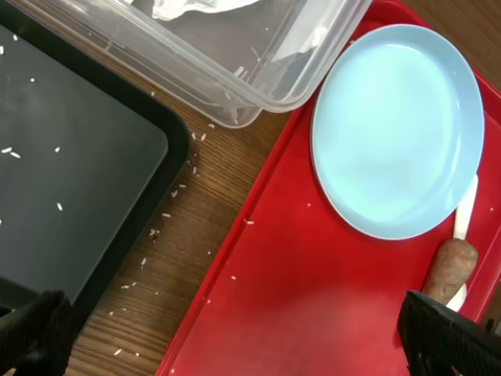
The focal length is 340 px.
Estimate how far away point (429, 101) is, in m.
0.315
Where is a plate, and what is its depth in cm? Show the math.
Pixel: (395, 132)
Edge pixels: (398, 24), (398, 239)
Size in pixels = 239 − 24 = 215 px
Actual size ≈ 18.6 cm
Distance = focal length × actual size ÷ size in pixels = 340 × 18.6 ÷ 215 = 29.4 cm
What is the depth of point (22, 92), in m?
0.221
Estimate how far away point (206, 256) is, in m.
0.275
